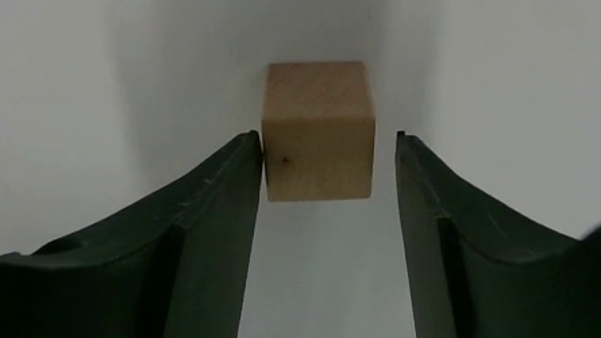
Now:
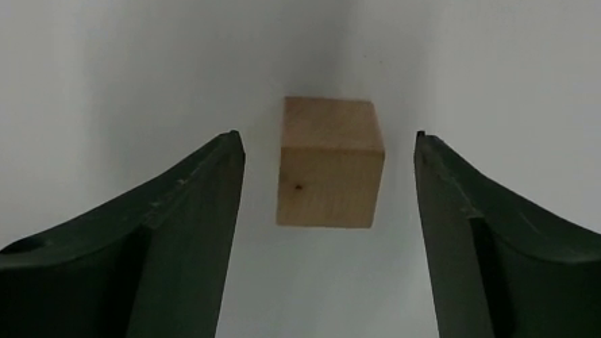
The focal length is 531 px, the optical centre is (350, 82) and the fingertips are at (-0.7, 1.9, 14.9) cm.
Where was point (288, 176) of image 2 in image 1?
[273, 150]
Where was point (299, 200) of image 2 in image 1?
[287, 175]
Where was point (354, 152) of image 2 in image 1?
[342, 119]
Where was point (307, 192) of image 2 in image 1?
[295, 165]
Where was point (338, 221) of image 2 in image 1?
[332, 193]
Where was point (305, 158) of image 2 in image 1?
[290, 130]
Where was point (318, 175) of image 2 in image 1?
[305, 146]
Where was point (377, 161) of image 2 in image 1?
[368, 127]
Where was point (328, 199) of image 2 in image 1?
[319, 171]
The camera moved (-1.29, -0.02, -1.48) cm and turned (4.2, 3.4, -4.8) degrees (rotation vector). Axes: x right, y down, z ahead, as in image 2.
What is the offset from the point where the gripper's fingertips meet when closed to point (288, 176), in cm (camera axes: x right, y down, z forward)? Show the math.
Match in image 1: (273, 150)
Lens distortion: small
With the camera's turn undone = (273, 150) rotated by (-4.2, -3.4, 4.8) degrees = (232, 183)
Shift in x = 232 − 288 = -56 px
Pixels from centre = 232 − 350 = -118 px
Depth = (focal length × move right − pixels from centre × move ahead) / shift = (531 × (-1.29) − (-118) × (-1.48)) / (-56) = (-684.99 − 174.64) / (-56) = -859.63 / (-56) = 15.4 cm
Right of the camera = (x − centre x) × depth / focal length = (288 − 350) × 15.4 / 531 = -1.8 cm
Down from the camera = (y − centre y) × depth / focal length = (176 − 82) × 15.4 / 531 = 2.7 cm
From the fingertips = (right, down, depth) − fingertips = (-1.8, 2.7, 15.4) − (-0.7, 1.9, 14.9) = (-1.1, 0.8, 0.5) cm
Would the fingertips close on that exact spot? yes
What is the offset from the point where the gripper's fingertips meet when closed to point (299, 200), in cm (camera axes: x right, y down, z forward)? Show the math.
Match in image 1: (287, 175)
Lens distortion: small
With the camera's turn undone = (287, 175) rotated by (-4.2, -3.4, 4.8) degrees = (244, 210)
Shift in x = 244 − 299 = -55 px
Pixels from centre = 244 − 350 = -106 px
Depth = (focal length × move right − pixels from centre × move ahead) / shift = (531 × (-1.29) − (-106) × (-1.48)) / (-55) = (-684.99 − 156.88) / (-55) = -841.87 / (-55) = 15.3 cm
Right of the camera = (x − centre x) × depth / focal length = (299 − 350) × 15.3 / 531 = -1.5 cm
Down from the camera = (y − centre y) × depth / focal length = (200 − 82) × 15.3 / 531 = 3.4 cm
From the fingertips = (right, down, depth) − fingertips = (-1.5, 3.4, 15.3) − (-0.7, 1.9, 14.9) = (-0.8, 1.5, 0.4) cm
Would the fingertips close on that exact spot? maybe
